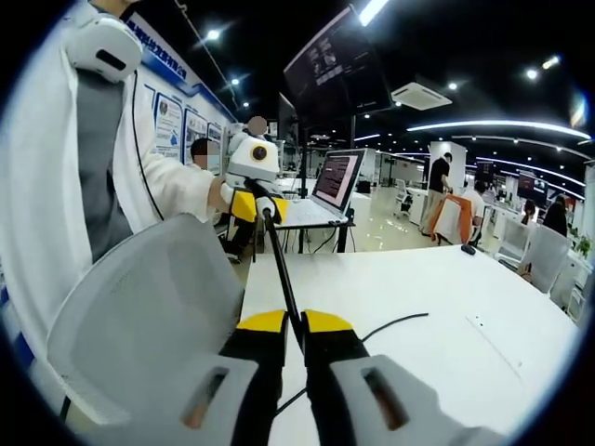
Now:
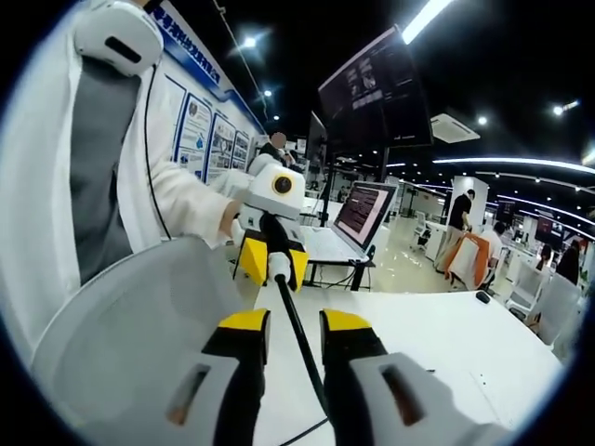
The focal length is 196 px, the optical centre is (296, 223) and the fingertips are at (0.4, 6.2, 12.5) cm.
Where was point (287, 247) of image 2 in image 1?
[270, 196]
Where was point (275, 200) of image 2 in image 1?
[254, 166]
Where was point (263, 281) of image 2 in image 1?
[254, 216]
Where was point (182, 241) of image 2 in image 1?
[176, 218]
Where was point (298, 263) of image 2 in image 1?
[281, 206]
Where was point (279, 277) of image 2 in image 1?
[266, 211]
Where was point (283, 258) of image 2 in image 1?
[267, 200]
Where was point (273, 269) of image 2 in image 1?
[261, 206]
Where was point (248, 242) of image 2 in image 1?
[238, 193]
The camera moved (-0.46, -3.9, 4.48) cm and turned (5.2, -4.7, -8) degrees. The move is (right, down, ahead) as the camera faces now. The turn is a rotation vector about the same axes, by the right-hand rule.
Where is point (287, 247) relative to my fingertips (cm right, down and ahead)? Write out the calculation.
Match in image 1: (270, 196)
Lens distortion: small
Without the rotation = (270, 196) rotated by (-5.2, 4.7, 8) degrees = (289, 212)
Disparity in y = 212 - 247 = -35 px
Pixels from centre = 212 - 223 = -11 px
Depth = (focal length × move down - pixels from centre × move ahead) / disparity = (196 × (-3.9) - (-11) × 4.48) / (-35) = (-764.4 - (-49.28)) / (-35) = -715.12 / (-35) = 20.4 cm
Right of the camera = (x - centre x) × depth / focal length = (287 - 296) × 20.4 / 196 = -0.9 cm
Down from the camera = (y - centre y) × depth / focal length = (247 - 223) × 20.4 / 196 = 2.5 cm
Offset = (right, down, depth) - fingertips = (-0.9, 2.5, 20.4) - (0.4, 6.2, 12.5) = (-1.3, -3.7, 7.9) cm
Between the fingers? no
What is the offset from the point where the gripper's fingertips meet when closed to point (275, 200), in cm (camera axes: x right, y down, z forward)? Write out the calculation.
Match in image 1: (254, 166)
Lens distortion: too large to triangulate
Depth by eye ≈ 24.9 cm
Right of the camera = (x - centre x) × depth / focal length = (275 - 296) × 24.9 / 196 = -2.7 cm
Down from the camera = (y - centre y) × depth / focal length = (200 - 223) × 24.9 / 196 = -2.9 cm
Offset = (right, down, depth) - fingertips = (-2.7, -2.9, 24.9) - (0.4, 6.2, 12.5) = (-3.1, -9.1, 12.4) cm
Between the fingers? no
